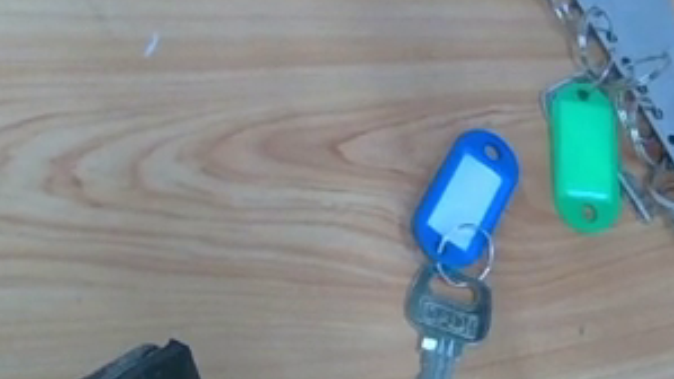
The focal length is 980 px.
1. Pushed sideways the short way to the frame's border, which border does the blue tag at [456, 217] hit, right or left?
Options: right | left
right
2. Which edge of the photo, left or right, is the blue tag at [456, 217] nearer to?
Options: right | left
right
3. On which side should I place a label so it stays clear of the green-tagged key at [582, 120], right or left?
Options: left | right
left
